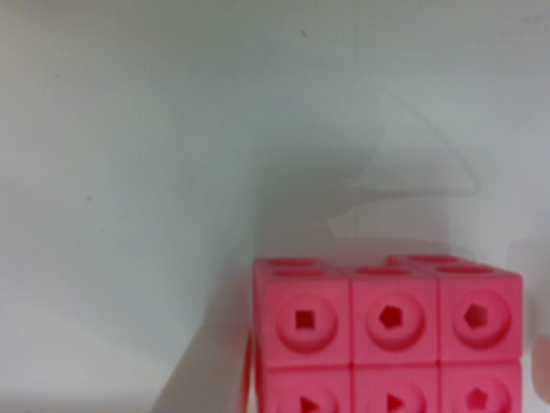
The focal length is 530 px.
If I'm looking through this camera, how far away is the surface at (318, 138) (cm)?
15.6
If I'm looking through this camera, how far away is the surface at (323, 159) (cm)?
15.6
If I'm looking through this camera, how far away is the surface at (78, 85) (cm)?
15.0
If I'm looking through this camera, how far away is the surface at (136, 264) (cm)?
15.2
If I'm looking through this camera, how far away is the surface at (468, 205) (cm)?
16.0
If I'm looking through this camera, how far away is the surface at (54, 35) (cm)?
14.9
